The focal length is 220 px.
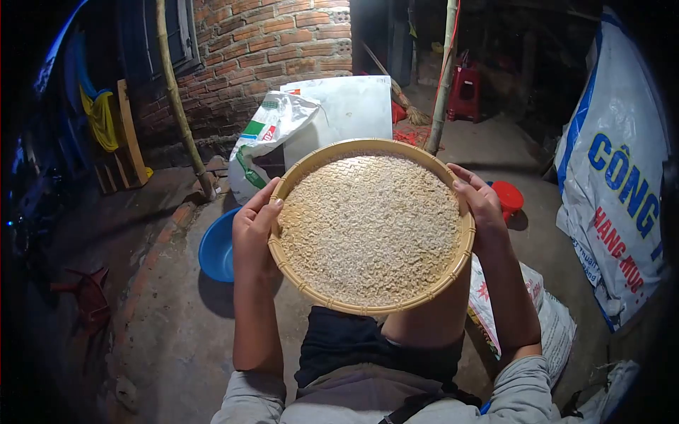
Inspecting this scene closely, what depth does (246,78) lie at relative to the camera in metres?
1.07

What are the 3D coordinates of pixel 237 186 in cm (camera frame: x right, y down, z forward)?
(-55.7, -12.6, 103.2)

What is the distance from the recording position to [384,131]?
1083mm

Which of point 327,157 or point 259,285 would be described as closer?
point 259,285

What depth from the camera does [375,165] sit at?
333 mm

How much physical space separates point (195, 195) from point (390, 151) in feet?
4.21

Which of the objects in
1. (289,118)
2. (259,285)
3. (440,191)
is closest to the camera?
(259,285)

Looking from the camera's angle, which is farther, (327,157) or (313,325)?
(313,325)

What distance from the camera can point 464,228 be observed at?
25.1 cm

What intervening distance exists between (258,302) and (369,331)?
286 millimetres

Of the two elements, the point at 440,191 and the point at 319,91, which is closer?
the point at 440,191

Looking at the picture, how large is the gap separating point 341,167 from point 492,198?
0.23m

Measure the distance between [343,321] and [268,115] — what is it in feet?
3.42

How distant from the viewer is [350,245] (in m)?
0.25

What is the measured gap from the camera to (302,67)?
1.03 m

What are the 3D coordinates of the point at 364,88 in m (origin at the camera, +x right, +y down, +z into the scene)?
(0.107, -0.663, 1.046)

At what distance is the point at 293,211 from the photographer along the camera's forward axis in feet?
0.96

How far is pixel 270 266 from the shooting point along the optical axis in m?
0.26

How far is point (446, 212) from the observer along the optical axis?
0.27 m

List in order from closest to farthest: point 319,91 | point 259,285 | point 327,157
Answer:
point 259,285
point 327,157
point 319,91

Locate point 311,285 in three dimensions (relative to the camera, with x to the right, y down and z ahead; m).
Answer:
(-0.036, 0.082, 0.228)

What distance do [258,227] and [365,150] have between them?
0.21 meters

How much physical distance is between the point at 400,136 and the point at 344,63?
694 mm
